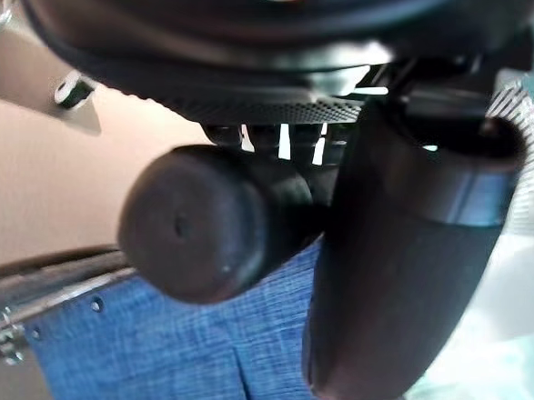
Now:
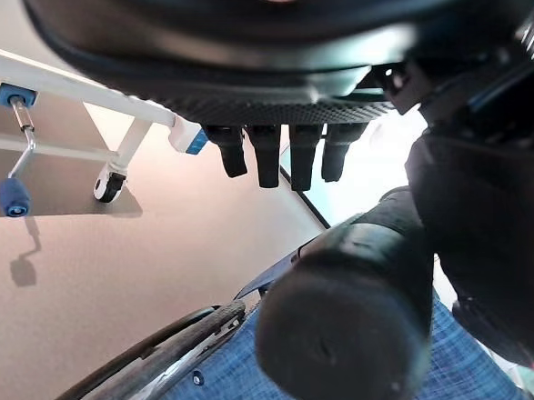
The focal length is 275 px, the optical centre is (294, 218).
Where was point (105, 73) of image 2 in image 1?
on the gripper
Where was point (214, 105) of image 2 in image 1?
on the gripper
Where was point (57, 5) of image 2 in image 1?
on the gripper
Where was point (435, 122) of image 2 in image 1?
on the gripper
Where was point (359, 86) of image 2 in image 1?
on the gripper
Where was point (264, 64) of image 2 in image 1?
on the gripper
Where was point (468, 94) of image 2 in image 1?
on the gripper
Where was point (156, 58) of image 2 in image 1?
on the gripper
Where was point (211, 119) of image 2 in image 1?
on the gripper
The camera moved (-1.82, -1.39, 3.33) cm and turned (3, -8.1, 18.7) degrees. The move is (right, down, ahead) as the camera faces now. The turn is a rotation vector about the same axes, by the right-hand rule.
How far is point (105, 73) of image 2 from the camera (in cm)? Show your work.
Match in image 1: it moves with the camera, so can't triangulate
Depth ≈ 5.6 cm
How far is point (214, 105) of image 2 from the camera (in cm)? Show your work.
Match in image 1: it moves with the camera, so can't triangulate
Depth ≈ 6.9 cm
